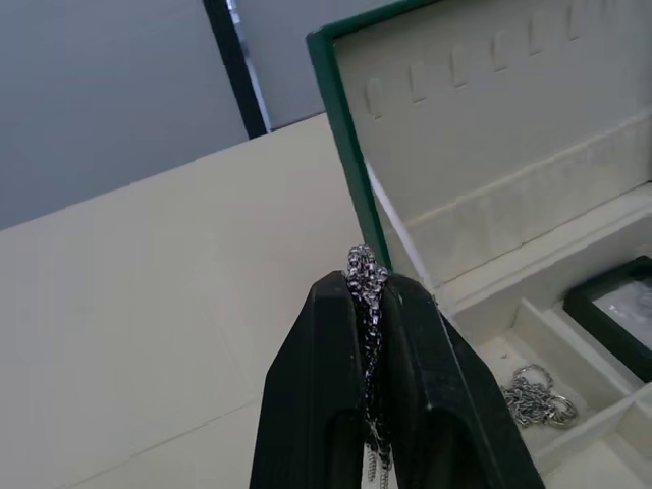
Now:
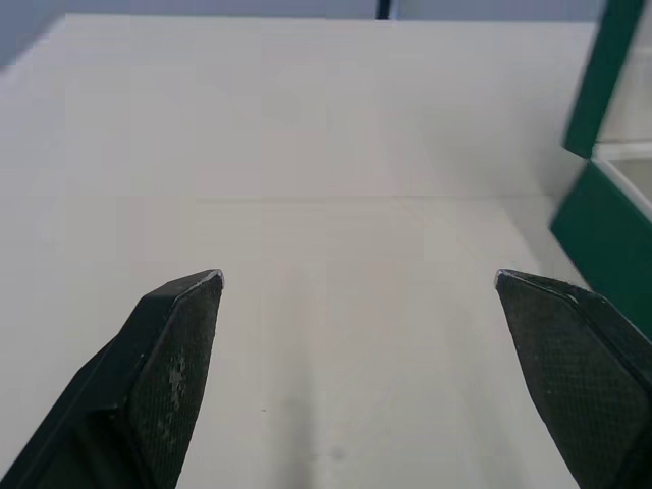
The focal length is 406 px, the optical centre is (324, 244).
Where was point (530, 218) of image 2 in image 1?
hidden
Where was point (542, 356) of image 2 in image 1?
on the gripper
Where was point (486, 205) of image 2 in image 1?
hidden
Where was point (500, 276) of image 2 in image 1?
on the gripper
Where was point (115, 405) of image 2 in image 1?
on the gripper
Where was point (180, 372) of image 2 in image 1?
on the gripper
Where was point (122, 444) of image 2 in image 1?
on the gripper
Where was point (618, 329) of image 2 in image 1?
on the gripper
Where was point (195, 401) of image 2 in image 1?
on the gripper
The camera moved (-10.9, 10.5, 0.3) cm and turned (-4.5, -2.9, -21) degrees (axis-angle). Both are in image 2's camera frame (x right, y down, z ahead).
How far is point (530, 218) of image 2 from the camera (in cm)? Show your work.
Match in image 1: hidden, so can't triangulate
Depth by eye ≈ 29.2 cm
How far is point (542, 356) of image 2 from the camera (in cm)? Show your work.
Match in image 1: it moves with the camera, so can't triangulate
Depth by eye ≈ 8.1 cm
